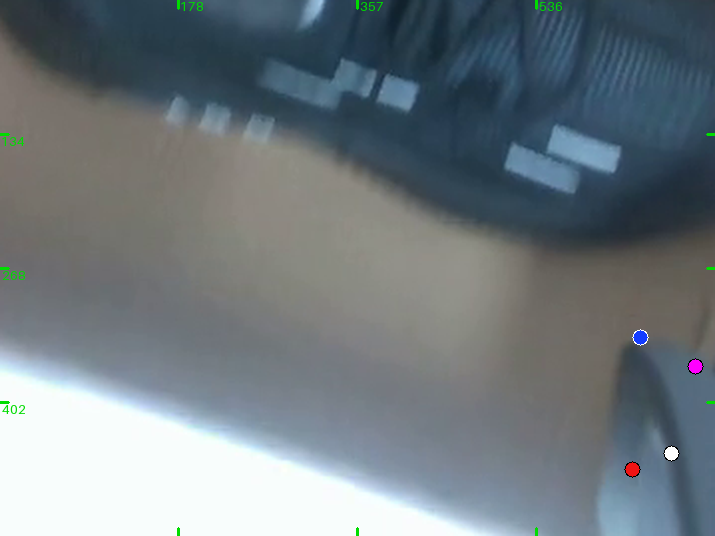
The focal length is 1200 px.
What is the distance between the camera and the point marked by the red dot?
around 117mm
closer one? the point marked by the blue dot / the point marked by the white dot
the point marked by the white dot
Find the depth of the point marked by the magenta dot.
around 113mm
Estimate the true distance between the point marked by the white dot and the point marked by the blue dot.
around 281mm
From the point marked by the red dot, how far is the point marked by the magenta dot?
around 12mm
